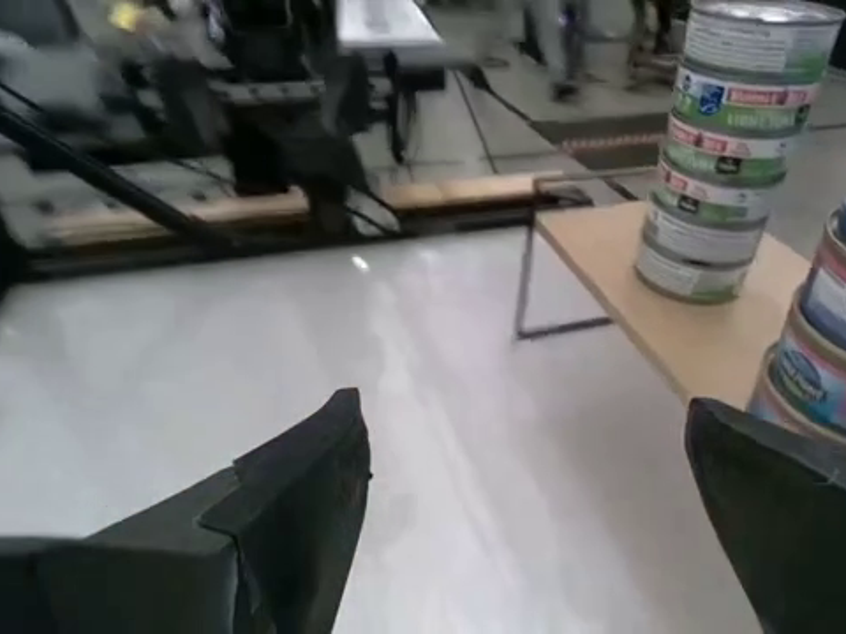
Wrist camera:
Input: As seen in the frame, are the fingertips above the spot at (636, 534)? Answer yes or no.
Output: Yes.
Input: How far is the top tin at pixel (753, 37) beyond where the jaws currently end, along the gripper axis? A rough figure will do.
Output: 25 cm.
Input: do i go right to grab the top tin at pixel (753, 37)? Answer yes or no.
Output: Yes.
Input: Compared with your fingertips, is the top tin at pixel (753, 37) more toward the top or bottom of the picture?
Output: Top.
